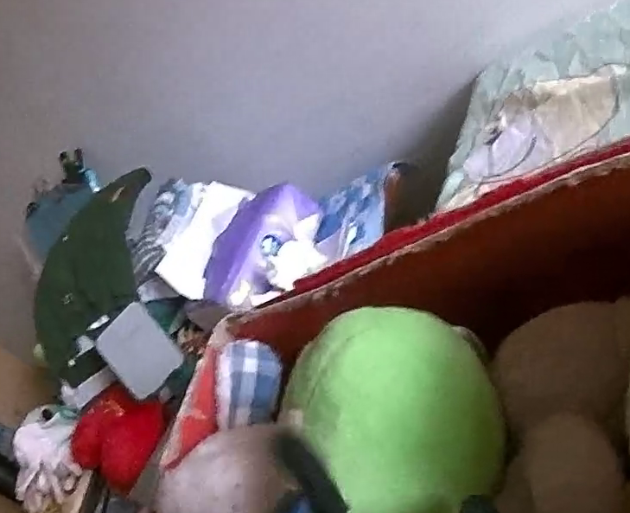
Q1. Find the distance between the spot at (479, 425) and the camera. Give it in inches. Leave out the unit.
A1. 7.1

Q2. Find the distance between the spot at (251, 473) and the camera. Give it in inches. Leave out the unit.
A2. 8.8

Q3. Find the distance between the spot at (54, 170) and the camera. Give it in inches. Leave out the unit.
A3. 40.0

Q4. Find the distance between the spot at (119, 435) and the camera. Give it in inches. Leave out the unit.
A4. 24.9

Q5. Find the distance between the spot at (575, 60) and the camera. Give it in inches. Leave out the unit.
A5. 19.5

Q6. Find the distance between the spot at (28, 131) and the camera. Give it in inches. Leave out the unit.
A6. 37.8

